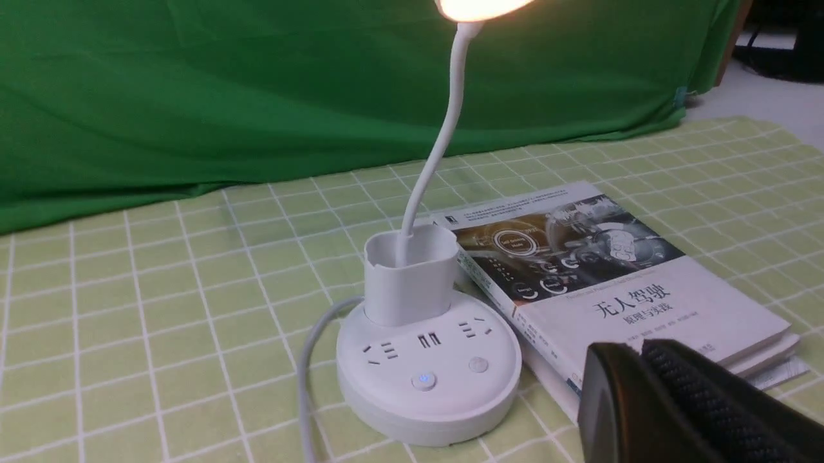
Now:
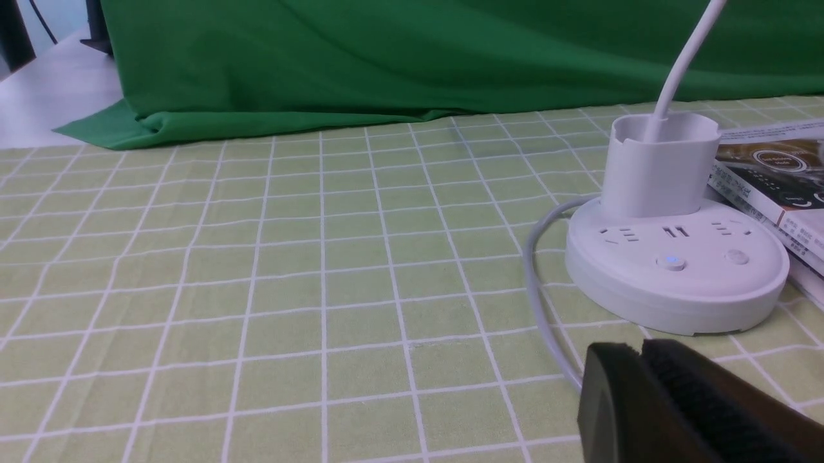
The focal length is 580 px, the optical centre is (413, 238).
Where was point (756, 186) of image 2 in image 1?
[495, 279]
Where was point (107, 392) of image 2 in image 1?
out of view
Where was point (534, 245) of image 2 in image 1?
[308, 359]
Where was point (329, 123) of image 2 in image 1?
[81, 212]
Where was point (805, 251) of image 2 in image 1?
[533, 341]
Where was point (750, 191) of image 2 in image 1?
[491, 284]
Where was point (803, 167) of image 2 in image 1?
[533, 248]
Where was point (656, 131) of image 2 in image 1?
[407, 248]
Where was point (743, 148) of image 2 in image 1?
[487, 230]
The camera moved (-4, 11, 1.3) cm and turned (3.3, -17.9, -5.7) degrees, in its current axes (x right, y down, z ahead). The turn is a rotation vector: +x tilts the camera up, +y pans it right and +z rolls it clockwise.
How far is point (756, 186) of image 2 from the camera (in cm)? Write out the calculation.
Match in image 1: (495, 279)
Lens distortion: small
Corrected for the turn = (495, 279) rotated by (-3.3, 17.9, 5.7) degrees = (689, 337)
Disparity in y = 337 - 186 = 151 px
Pixels from centre = 337 - 238 = 99 px
Depth = (focal length · move down - pixels from centre · move ahead) / disparity = (580 · 11 - 99 · 1.3) / 151 = (6380 - 128.7) / 151 = 6251.3 / 151 = 41.4 cm
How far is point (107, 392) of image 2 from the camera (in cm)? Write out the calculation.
Match in image 1: out of view, so can't triangulate
Estimated depth ≈ 31.5 cm
